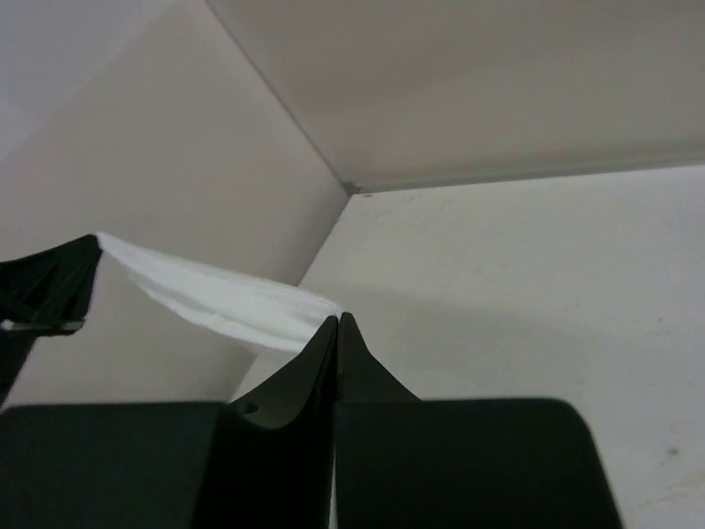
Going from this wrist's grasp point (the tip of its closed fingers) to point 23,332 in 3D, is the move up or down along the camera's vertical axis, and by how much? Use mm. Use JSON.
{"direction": "down", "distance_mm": 35}

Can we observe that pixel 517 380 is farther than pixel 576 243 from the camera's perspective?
No

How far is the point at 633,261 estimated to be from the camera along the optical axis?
1.932ft

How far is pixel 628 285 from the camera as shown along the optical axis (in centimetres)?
57.3

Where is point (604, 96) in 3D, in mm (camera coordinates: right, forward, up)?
(371, 636, 255)

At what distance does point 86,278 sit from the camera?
38.8 centimetres

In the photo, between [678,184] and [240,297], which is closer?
[240,297]

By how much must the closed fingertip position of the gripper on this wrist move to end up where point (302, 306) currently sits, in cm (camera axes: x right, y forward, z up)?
(-1.9, 4.8, 0.2)

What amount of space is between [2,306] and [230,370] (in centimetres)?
64.1

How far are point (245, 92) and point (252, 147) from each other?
0.117m

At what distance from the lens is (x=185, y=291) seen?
228 mm

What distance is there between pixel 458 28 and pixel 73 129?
24.92 inches

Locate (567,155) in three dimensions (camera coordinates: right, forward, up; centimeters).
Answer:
(37.3, 75.1, 19.6)

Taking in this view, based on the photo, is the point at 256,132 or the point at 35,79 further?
the point at 256,132

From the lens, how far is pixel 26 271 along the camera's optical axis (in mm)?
376

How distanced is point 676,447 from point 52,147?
929mm

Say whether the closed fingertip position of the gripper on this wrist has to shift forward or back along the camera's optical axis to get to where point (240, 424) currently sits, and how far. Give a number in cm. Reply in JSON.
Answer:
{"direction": "back", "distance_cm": 11.0}

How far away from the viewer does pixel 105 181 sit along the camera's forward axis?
2.428ft

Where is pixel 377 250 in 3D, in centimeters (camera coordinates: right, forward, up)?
(4.8, 90.3, 3.7)

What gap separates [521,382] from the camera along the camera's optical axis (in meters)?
0.575

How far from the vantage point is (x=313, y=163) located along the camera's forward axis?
43.34 inches

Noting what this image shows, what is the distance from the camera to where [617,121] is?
2.165ft

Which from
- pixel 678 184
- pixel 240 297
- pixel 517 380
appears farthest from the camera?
pixel 678 184

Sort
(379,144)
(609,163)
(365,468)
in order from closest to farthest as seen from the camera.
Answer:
1. (365,468)
2. (609,163)
3. (379,144)

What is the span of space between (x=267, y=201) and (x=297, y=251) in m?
0.153

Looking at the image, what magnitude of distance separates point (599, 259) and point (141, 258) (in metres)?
0.604

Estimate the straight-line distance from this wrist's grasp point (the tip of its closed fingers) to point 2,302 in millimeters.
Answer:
343
